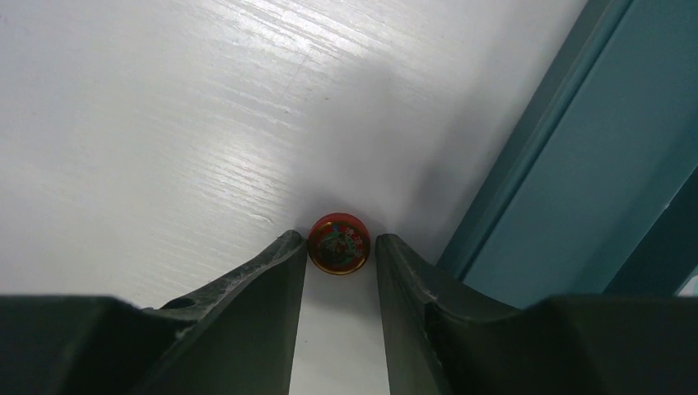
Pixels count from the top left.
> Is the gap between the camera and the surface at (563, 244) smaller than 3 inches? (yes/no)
no
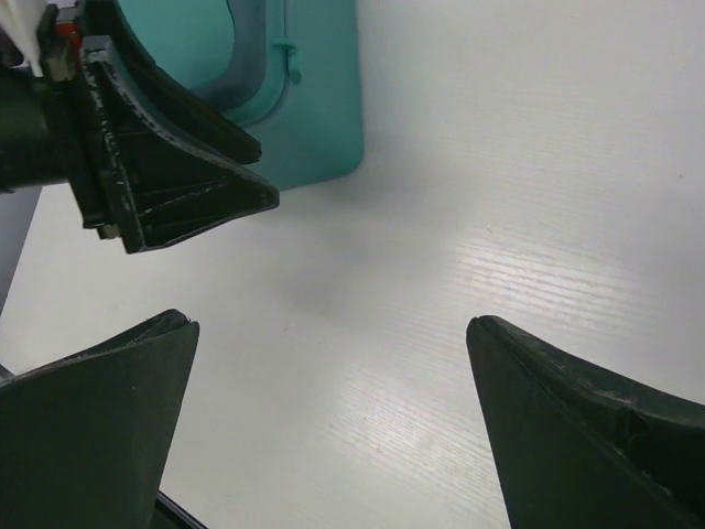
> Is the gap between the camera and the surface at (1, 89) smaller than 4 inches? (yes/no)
no
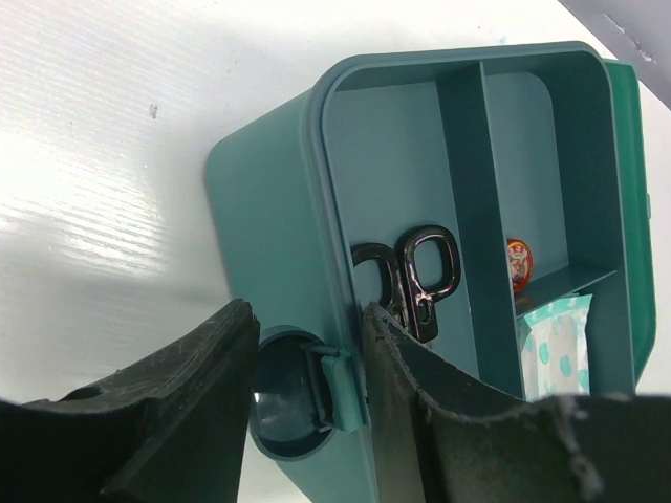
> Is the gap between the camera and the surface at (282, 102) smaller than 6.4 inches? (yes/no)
no
